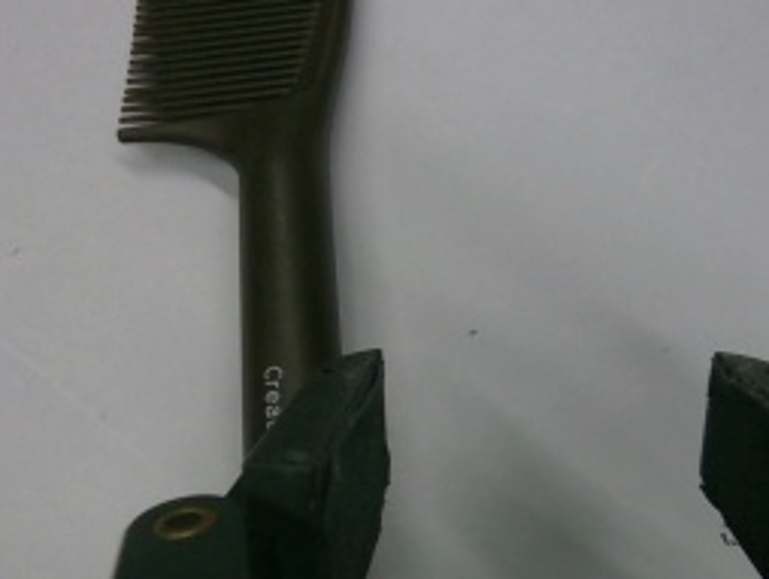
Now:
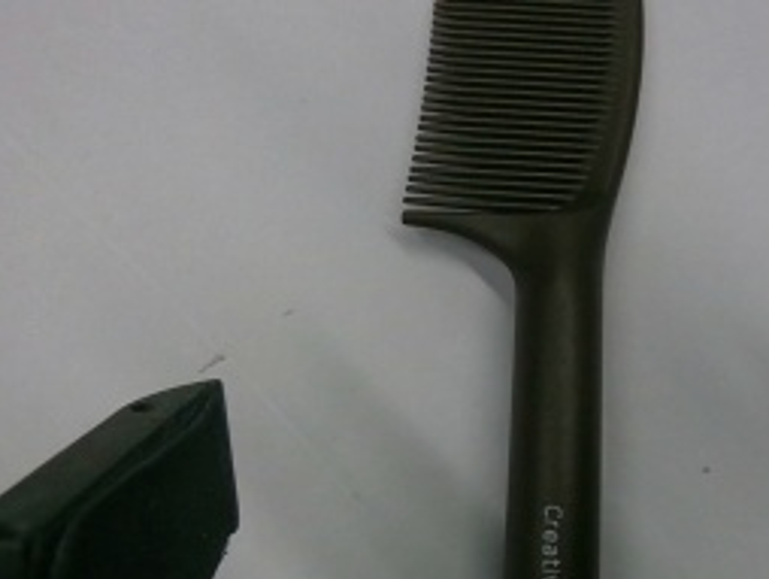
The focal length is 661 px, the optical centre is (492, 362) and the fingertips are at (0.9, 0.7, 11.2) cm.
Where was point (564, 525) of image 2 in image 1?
[288, 381]
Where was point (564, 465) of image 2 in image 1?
[286, 325]
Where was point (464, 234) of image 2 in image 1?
[184, 142]
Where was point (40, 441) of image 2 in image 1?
out of view
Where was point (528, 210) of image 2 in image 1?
[244, 109]
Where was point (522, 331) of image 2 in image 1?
[244, 216]
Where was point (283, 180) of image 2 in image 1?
out of view
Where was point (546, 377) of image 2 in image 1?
[265, 250]
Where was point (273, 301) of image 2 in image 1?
out of view
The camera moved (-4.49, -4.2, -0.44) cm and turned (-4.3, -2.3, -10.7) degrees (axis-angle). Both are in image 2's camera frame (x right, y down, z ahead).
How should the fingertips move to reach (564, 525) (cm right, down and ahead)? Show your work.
In image 1: (288, 381)
Lens distortion: small
Corrected for the turn = (288, 381) rotated by (4.3, 2.3, 10.7) degrees = (321, 296)
Shift in x = 321 - 564 = -243 px
Pixels from centre = 321 - 492 = -171 px
Depth = (focal length · move right - pixels from centre · move ahead) / shift = (661 · (-4.49) - (-171) · (-0.44)) / (-243) = (-2967.89 - 75.24) / (-243) = -3043.13 / (-243) = 12.5 cm
Right of the camera = (x - centre x) · depth / focal length = (564 - 492) · 12.5 / 661 = 1.4 cm
Down from the camera = (y - centre y) · depth / focal length = (525 - 362) · 12.5 / 661 = 3.1 cm
From the fingertips = (right, down, depth) - fingertips = (1.4, 3.1, 12.5) - (0.9, 0.7, 11.2) = (0.5, 2.4, 1.3) cm
If I closed now, would that point be between the fingertips? no
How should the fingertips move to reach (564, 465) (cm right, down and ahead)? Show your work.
In image 1: (286, 325)
Lens distortion: small
Corrected for the turn = (286, 325) rotated by (4.3, 2.3, 10.7) degrees = (328, 241)
Shift in x = 328 - 564 = -236 px
Pixels from centre = 328 - 492 = -164 px
Depth = (focal length · move right - pixels from centre · move ahead) / shift = (661 · (-4.49) - (-164) · (-0.44)) / (-236) = (-2967.89 - 72.16) / (-236) = -3040.05 / (-236) = 12.9 cm
Right of the camera = (x - centre x) · depth / focal length = (564 - 492) · 12.9 / 661 = 1.4 cm
Down from the camera = (y - centre y) · depth / focal length = (465 - 362) · 12.9 / 661 = 2.0 cm
From the fingertips = (right, down, depth) - fingertips = (1.4, 2.0, 12.9) - (0.9, 0.7, 11.2) = (0.5, 1.3, 1.7) cm
If I closed now, would that point be between the fingertips? maybe
